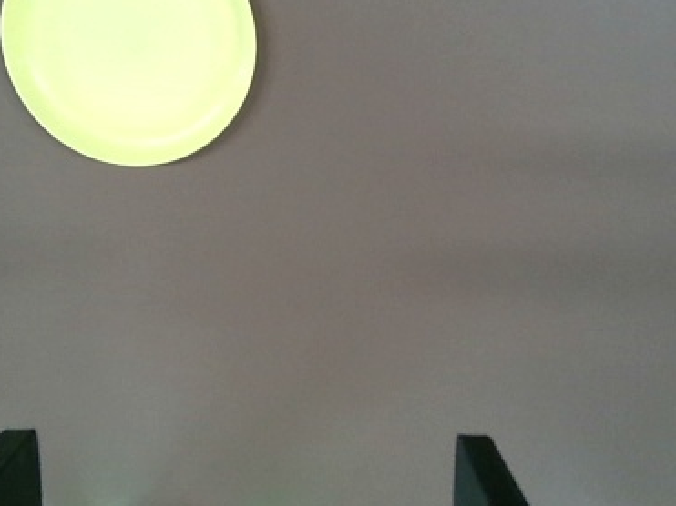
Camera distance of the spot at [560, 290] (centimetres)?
61.1 centimetres
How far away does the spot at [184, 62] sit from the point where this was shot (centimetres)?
51.6 centimetres
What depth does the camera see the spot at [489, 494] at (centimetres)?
12.8 centimetres
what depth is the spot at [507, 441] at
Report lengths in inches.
26.4 inches
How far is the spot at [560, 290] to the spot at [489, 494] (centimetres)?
51.0 centimetres
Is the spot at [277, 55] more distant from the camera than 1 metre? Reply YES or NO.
NO
